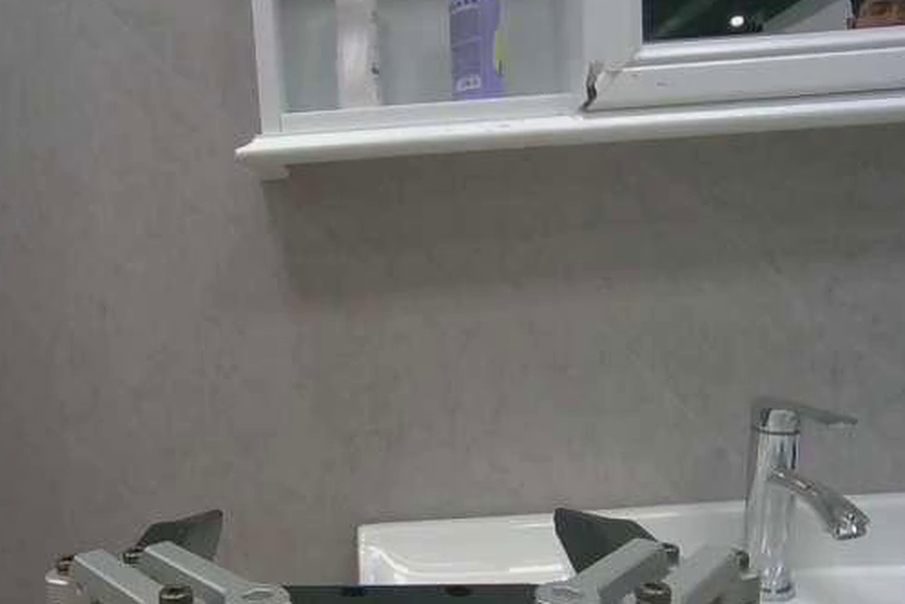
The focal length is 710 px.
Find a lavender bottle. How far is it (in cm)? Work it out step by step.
Position in the image: (477, 42)
Edges: (450, 30), (499, 27)
Span in the image = √((499 - 450)² + (30 - 27)²) = 49 px
Actual span ≈ 4.2 cm
Depth = focal length × actual span / span in the image = 710 × 4.2 / 49 = 60.9 cm
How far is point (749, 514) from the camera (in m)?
0.666
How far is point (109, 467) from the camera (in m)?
0.750
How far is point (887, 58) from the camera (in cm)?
57.1
